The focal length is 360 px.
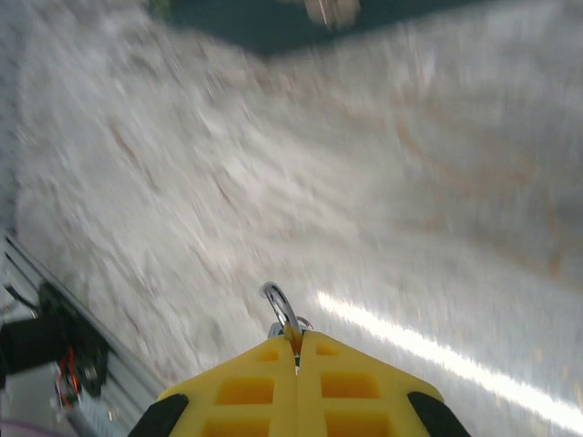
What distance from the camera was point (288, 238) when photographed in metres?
0.217

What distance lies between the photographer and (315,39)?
0.597 feet

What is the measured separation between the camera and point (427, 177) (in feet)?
0.534

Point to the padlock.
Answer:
[280, 305]

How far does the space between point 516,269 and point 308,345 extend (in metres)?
0.105

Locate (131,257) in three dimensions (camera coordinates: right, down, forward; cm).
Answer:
(-15.5, 3.7, 34.1)

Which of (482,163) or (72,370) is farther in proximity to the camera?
(72,370)

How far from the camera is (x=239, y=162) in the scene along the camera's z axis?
0.241 m

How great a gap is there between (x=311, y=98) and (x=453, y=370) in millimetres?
155

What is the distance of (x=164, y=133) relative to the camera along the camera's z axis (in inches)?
11.66

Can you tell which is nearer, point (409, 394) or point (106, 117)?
point (409, 394)

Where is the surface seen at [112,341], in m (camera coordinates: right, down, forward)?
(-0.192, 0.131, 0.376)

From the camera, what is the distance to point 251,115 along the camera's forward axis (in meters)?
0.232

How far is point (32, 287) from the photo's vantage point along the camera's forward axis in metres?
0.546

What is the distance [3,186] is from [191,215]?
534mm

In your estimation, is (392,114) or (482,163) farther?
(392,114)

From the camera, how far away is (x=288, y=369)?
0.073 meters

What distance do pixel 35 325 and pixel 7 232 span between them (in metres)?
0.317
